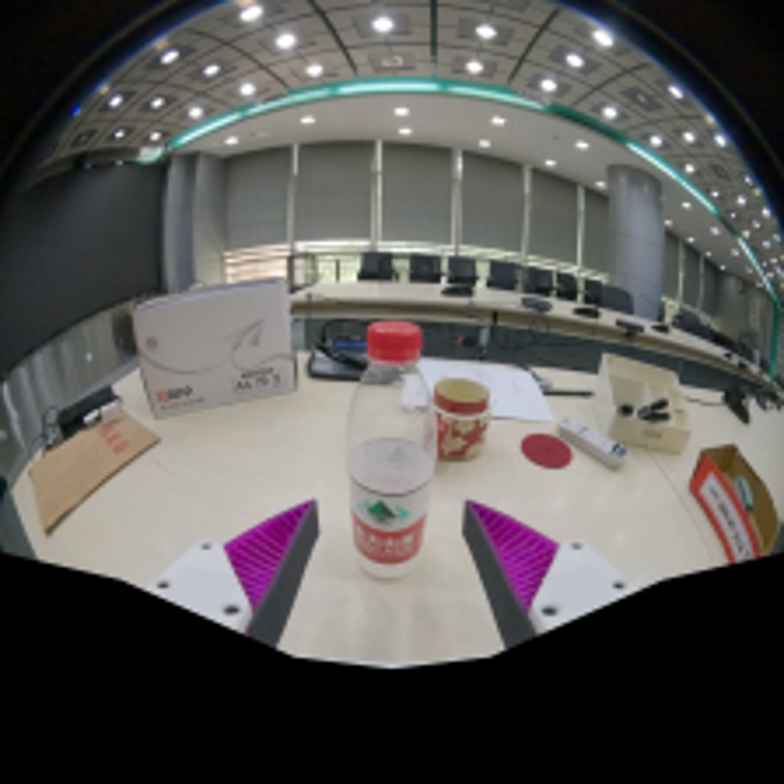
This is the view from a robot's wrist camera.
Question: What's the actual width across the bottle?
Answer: Roughly 5.7 centimeters.

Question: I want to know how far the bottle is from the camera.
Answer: Roughly 18.2 centimeters.

